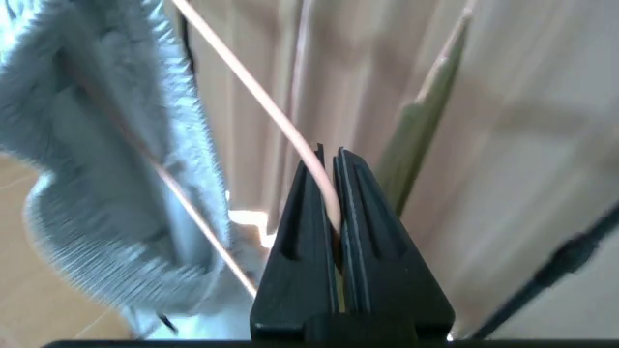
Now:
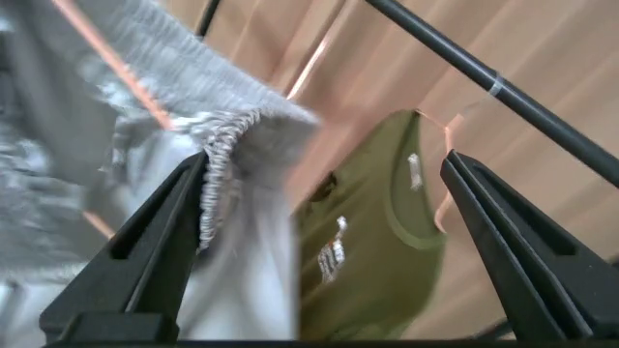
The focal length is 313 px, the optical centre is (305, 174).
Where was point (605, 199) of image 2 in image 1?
out of view
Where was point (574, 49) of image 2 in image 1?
out of view
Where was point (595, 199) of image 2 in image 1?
out of view
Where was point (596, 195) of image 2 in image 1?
out of view
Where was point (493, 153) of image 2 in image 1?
[543, 20]
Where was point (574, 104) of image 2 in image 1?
out of view
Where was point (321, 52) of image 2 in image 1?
out of view
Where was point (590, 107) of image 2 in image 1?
out of view
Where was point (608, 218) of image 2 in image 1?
out of view
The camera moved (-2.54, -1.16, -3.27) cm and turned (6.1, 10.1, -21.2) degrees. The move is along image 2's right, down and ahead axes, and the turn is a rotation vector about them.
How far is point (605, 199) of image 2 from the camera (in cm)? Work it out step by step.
Match in image 1: out of view, so can't triangulate
Depth ≈ 54.8 cm
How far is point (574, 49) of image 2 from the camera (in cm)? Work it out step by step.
Match in image 1: out of view, so can't triangulate
Depth ≈ 48.9 cm
